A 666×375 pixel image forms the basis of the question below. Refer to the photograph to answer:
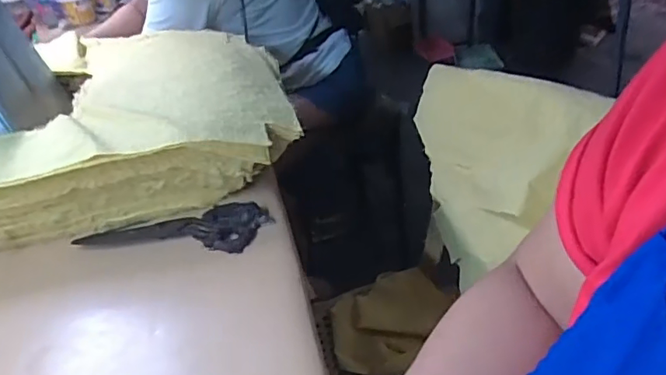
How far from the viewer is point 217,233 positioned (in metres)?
0.67

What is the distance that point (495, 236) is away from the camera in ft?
2.70

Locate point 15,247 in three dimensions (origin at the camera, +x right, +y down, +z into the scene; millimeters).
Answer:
(-402, 75, 706)

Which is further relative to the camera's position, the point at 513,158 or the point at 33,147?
the point at 513,158

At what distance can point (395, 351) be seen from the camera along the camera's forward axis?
3.081ft

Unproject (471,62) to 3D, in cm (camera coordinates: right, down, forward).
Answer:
(65.8, -59.3, 261.3)

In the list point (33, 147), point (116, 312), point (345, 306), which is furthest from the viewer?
point (345, 306)

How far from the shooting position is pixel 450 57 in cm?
253.2

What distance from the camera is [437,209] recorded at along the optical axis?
101.4 centimetres

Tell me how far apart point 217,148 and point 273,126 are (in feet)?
0.33

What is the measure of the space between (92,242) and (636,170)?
63.4cm

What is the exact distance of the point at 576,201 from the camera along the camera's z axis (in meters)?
0.28

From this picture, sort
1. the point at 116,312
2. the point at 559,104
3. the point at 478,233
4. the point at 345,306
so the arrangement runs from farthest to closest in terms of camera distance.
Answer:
the point at 345,306, the point at 478,233, the point at 559,104, the point at 116,312

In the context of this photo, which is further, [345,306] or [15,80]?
[345,306]

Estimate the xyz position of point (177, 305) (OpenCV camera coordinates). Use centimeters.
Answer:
(-16.3, 12.4, 58.3)

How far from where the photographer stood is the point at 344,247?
148.2 cm

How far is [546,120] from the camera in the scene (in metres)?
0.78

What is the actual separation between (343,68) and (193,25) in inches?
12.76

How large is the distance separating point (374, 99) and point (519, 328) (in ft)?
3.34

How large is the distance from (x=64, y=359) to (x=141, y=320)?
78 millimetres

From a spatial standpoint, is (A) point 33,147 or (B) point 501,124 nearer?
(A) point 33,147

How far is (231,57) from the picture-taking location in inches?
36.47

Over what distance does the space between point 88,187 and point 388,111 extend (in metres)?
0.79
